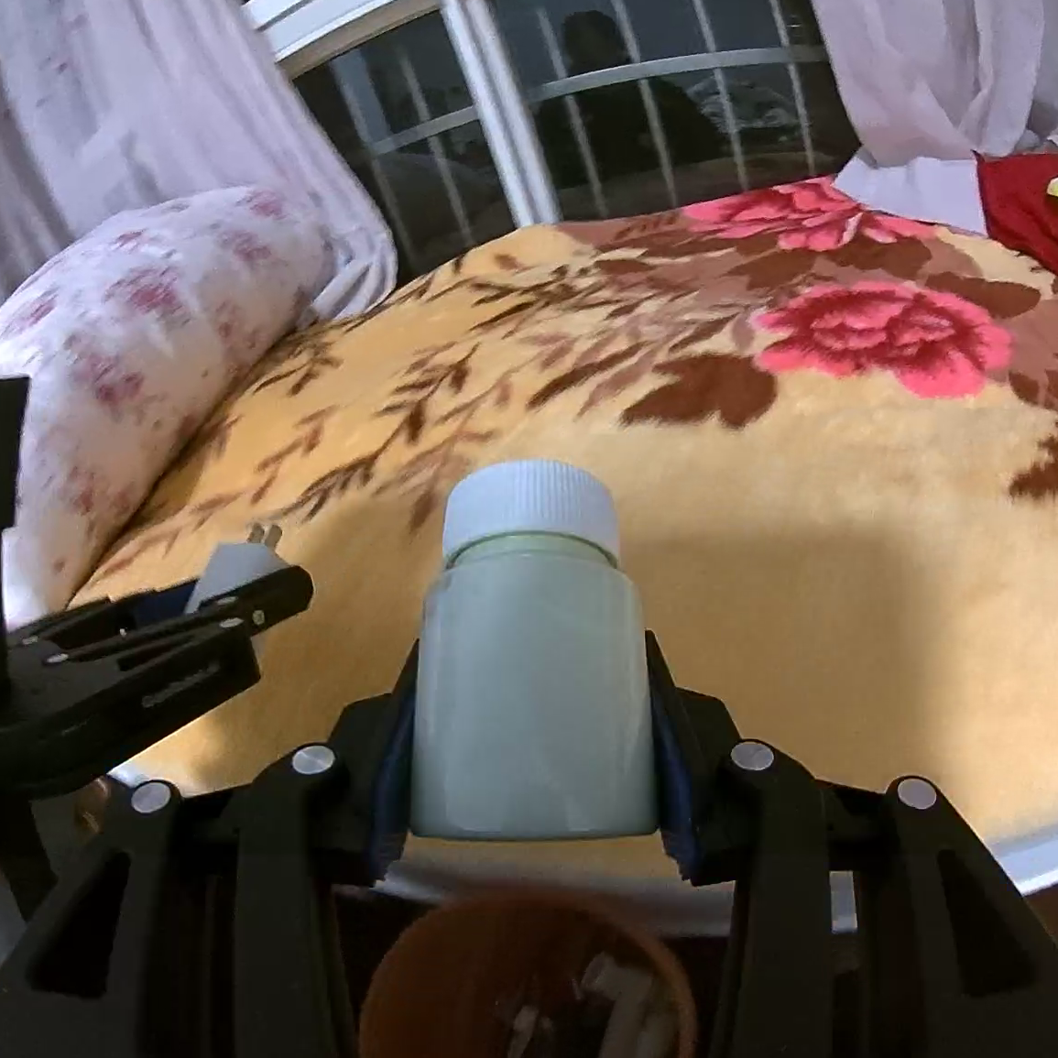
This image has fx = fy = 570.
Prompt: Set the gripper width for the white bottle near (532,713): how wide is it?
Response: 40mm, roughly.

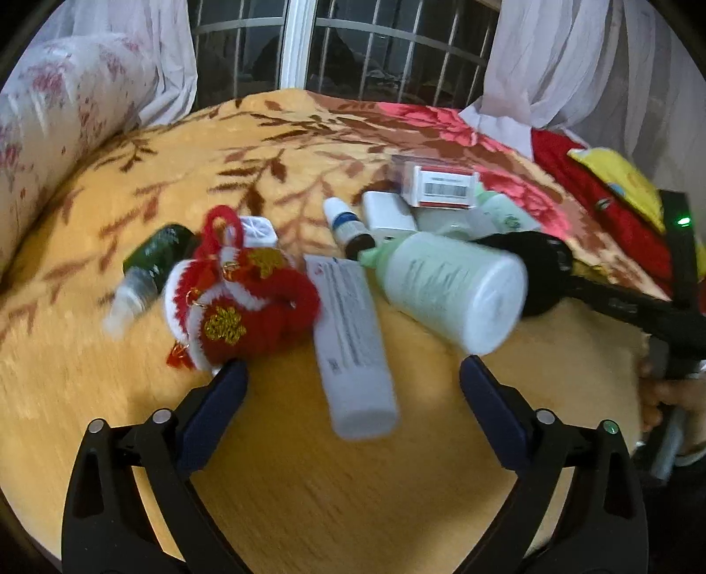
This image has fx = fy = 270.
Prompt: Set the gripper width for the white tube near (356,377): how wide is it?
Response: 26mm, roughly.

